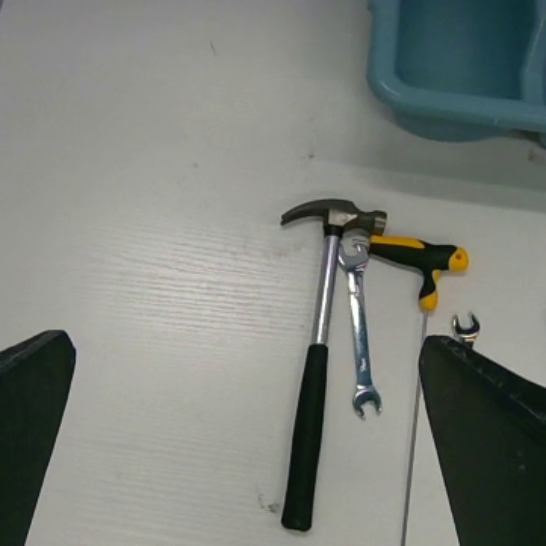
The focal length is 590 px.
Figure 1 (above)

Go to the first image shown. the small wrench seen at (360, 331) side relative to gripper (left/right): right
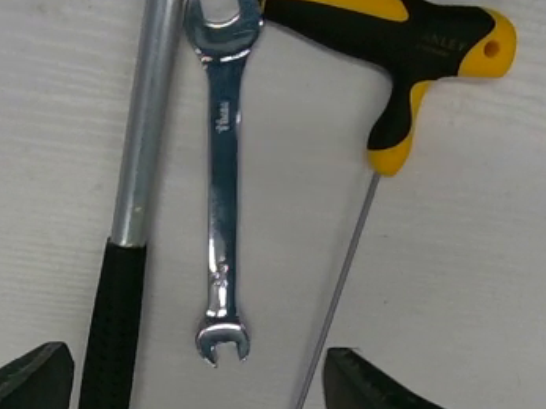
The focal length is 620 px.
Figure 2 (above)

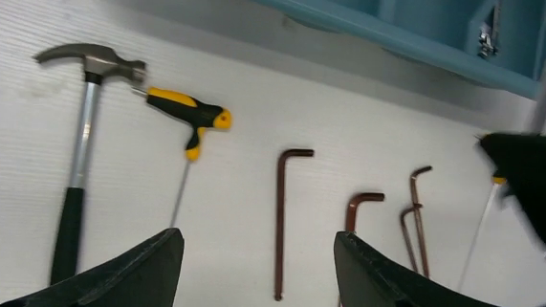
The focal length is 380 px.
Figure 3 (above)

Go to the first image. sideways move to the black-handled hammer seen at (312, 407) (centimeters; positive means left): -3.6
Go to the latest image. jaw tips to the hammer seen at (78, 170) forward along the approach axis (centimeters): 12.5
